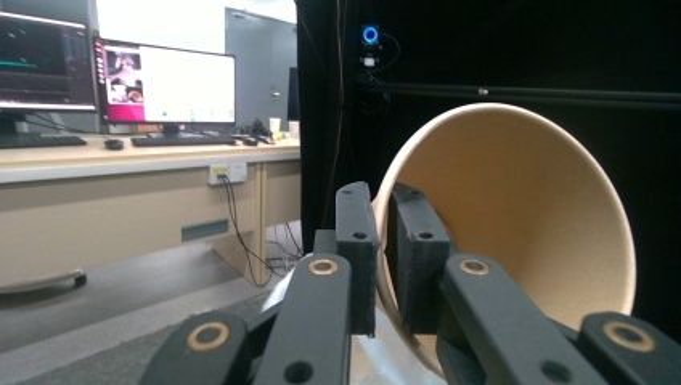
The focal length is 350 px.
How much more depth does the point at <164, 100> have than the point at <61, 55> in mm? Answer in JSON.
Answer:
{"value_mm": 263}
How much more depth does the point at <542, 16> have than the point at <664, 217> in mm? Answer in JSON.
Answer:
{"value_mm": 149}
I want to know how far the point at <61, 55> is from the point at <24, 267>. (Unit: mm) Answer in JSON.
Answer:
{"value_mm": 824}
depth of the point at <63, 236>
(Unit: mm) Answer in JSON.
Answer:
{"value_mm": 1199}
